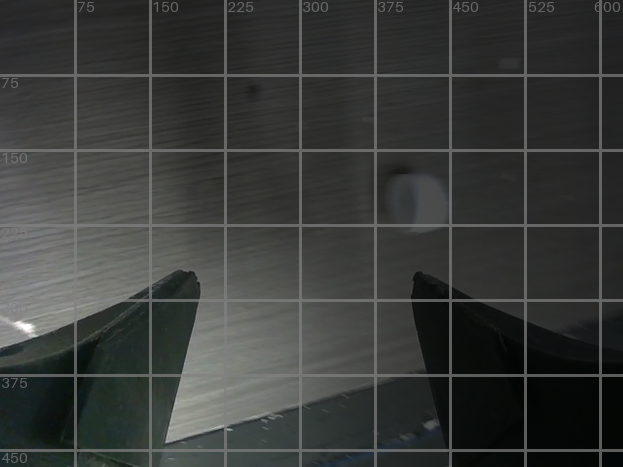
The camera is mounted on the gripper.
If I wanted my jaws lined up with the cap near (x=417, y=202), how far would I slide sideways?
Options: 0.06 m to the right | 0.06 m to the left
0.06 m to the right
